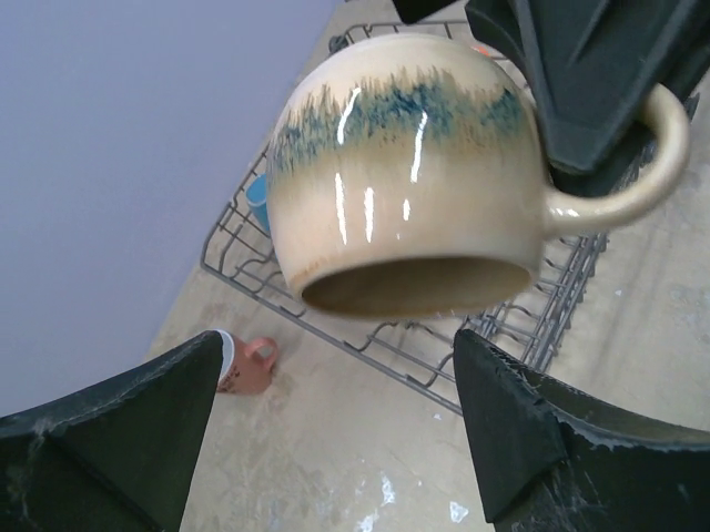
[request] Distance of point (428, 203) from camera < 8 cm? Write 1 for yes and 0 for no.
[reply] 0
